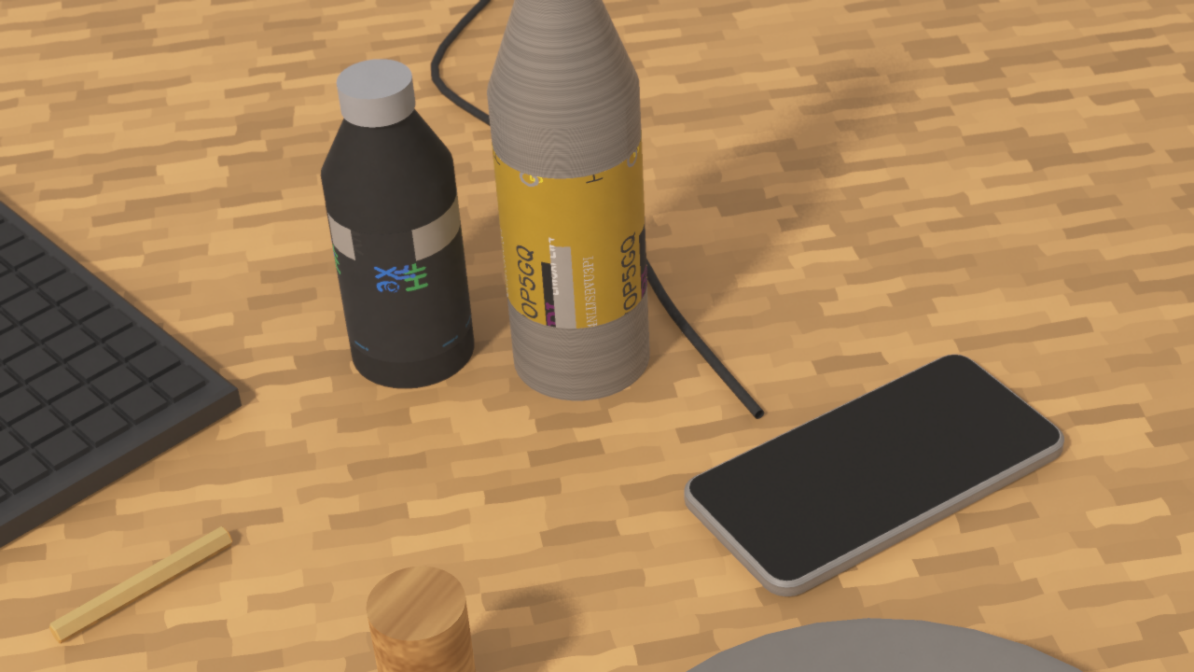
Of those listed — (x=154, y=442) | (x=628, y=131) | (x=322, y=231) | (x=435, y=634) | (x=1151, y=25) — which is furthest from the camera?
(x=1151, y=25)

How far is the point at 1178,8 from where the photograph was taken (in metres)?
1.016

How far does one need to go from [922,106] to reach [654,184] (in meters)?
0.152

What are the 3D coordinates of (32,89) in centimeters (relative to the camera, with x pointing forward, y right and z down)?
(100.7, -30.8, -13.5)

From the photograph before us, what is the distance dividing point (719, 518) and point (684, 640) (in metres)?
0.057

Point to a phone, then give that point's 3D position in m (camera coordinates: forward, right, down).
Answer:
(870, 473), at (0.734, 0.109, 0.055)

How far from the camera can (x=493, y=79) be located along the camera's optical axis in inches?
28.13

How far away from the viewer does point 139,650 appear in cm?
69.2

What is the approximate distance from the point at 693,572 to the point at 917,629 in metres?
0.096

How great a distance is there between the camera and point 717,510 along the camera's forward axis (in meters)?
0.723

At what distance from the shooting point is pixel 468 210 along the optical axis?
0.900 meters

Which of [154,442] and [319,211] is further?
[319,211]

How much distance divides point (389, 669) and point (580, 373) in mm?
195

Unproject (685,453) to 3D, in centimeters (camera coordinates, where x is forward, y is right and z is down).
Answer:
(76.0, 3.6, 4.8)

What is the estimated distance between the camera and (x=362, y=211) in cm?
74.1

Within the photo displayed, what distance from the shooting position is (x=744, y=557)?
0.705 m

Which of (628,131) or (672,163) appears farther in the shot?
(672,163)

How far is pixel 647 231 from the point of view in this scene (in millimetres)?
880
